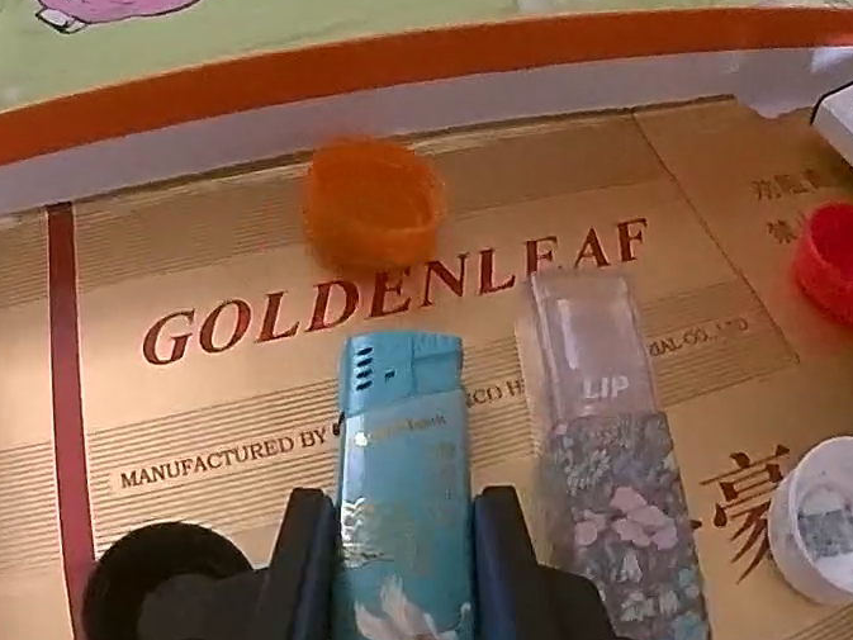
Putting the orange cap located at x=368, y=194 into the spot the white cap located at x=847, y=525 currently occupies means moving it which way in the image, left or right? Return JSON.
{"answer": "right"}
Want the white cap located at x=847, y=525 farther from the image centre? Push it from which side, left or right? Return JSON.
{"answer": "left"}
